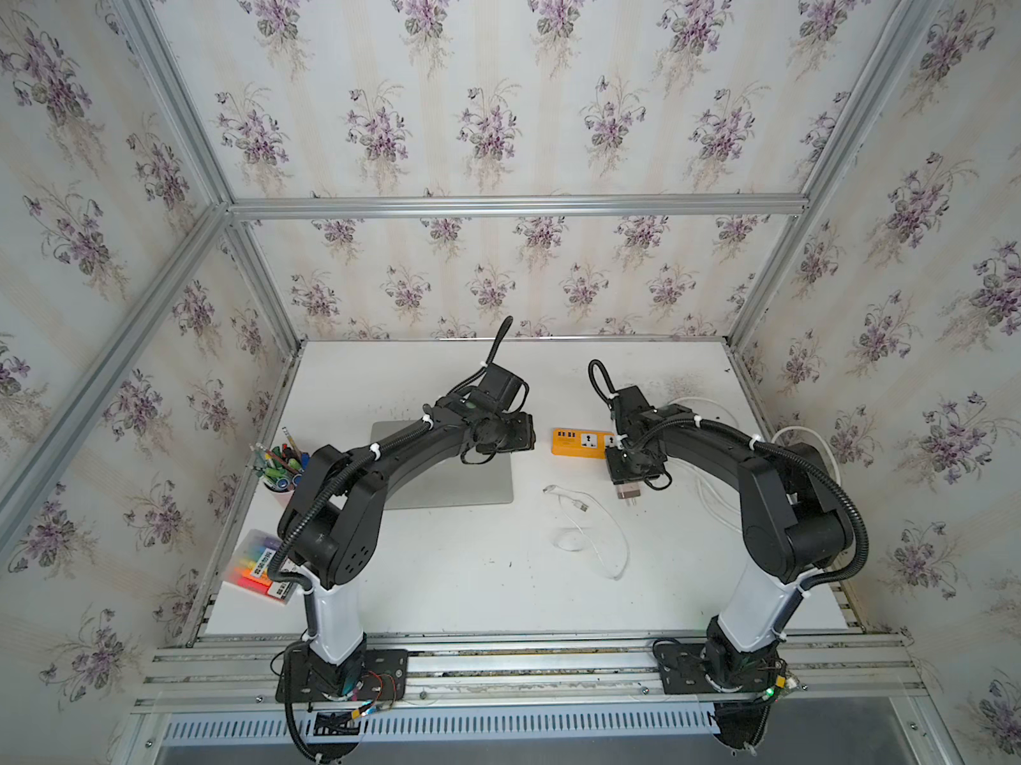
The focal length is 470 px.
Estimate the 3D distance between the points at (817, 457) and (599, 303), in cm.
74.3
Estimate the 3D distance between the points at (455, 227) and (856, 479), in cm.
96.3
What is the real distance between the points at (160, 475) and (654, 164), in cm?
107.9
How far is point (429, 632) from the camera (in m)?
0.793
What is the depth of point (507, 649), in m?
0.772
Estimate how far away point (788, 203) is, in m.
0.961
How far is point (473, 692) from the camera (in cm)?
72.8
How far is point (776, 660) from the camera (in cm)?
75.3
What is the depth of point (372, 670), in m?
0.735
